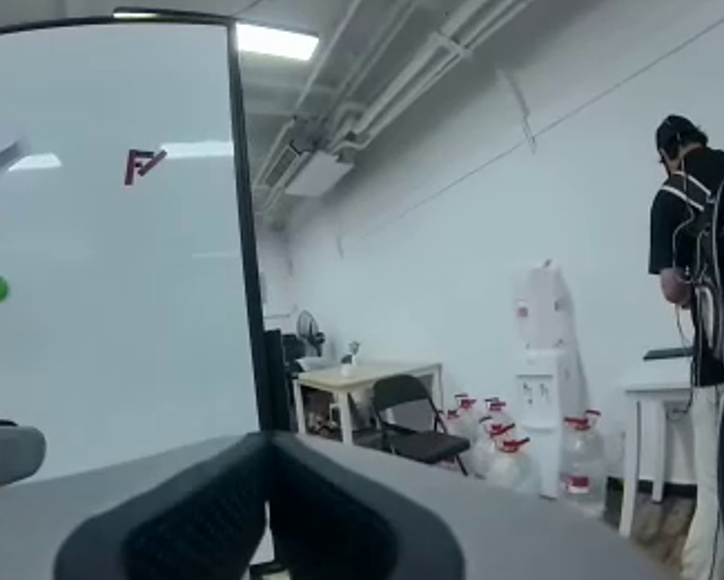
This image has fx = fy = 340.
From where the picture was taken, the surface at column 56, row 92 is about 33 centimeters away.
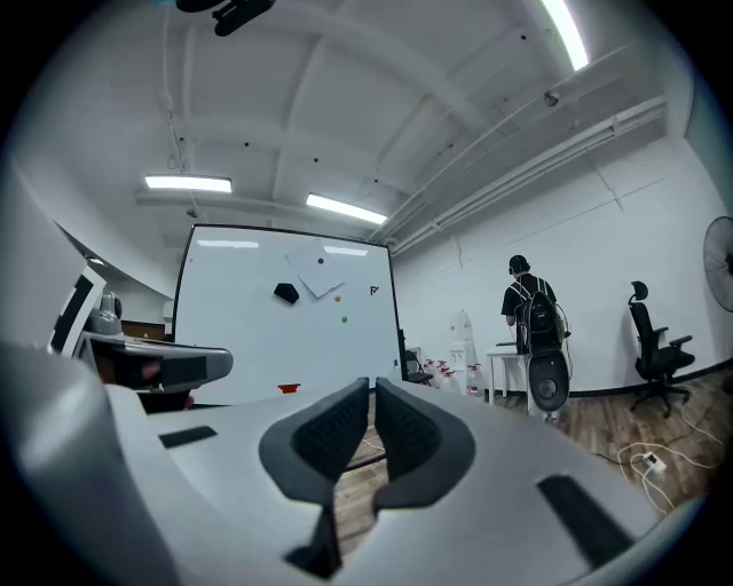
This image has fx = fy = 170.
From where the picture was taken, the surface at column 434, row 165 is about 256 centimeters away.
